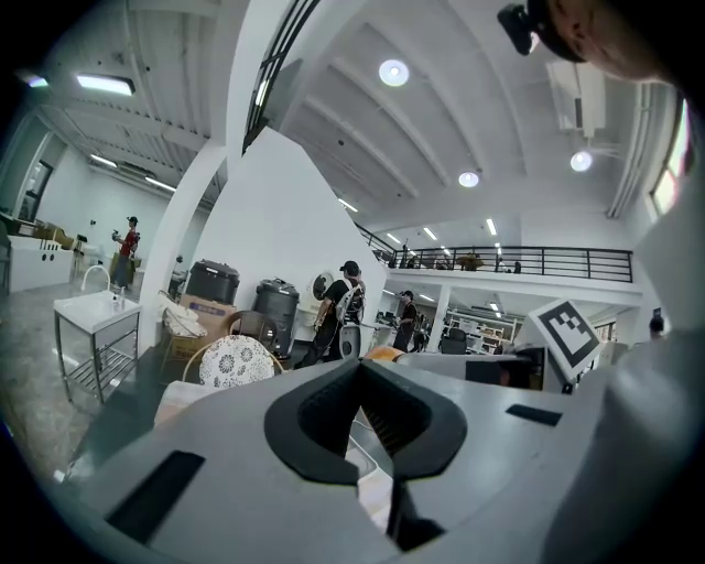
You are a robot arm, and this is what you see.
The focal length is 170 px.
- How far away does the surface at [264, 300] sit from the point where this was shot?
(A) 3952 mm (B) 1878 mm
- B
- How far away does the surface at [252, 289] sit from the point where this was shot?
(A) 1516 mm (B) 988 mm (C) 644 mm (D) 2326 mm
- D
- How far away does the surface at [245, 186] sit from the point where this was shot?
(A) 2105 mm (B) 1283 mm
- A
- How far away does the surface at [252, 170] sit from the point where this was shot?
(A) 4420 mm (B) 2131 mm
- B
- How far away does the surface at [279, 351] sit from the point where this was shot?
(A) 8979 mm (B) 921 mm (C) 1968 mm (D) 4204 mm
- C
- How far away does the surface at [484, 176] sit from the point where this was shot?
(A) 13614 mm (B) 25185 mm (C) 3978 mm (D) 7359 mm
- C
